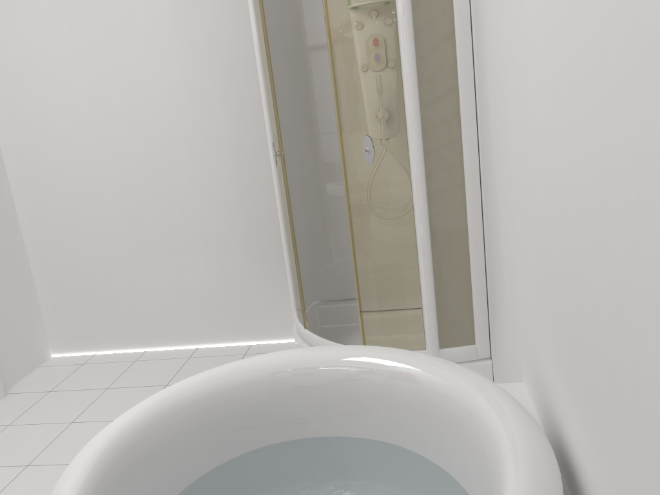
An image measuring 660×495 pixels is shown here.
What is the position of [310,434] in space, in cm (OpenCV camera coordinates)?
(-5, 50, 154)

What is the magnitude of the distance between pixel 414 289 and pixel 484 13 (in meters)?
1.02

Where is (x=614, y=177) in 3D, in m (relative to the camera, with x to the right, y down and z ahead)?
(0.37, -0.09, 0.74)

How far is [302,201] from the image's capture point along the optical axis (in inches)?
122

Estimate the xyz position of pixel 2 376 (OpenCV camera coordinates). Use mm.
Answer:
(-1800, 706, 3138)

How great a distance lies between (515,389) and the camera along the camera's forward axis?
1552mm

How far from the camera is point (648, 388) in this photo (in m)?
0.69

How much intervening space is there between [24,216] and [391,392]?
279 centimetres

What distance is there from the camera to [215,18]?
2953 mm

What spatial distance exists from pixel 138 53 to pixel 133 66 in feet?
0.24

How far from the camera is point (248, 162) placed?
3.12 meters

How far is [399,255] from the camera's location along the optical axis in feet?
7.28

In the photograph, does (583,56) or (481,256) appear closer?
(583,56)

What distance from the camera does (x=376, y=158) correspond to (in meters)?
2.14

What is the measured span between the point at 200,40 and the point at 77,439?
2039 mm

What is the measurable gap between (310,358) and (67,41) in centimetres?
249

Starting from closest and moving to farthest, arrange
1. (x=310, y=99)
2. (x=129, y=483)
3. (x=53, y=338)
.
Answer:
(x=129, y=483) < (x=310, y=99) < (x=53, y=338)

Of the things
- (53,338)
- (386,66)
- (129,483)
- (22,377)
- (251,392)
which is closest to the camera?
(129,483)

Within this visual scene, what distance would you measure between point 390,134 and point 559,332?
3.85 ft

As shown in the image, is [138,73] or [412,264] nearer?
[412,264]

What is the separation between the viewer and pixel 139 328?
11.3 feet

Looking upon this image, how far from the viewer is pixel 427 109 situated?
2070 millimetres

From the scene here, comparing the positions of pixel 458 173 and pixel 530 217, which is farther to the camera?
pixel 458 173
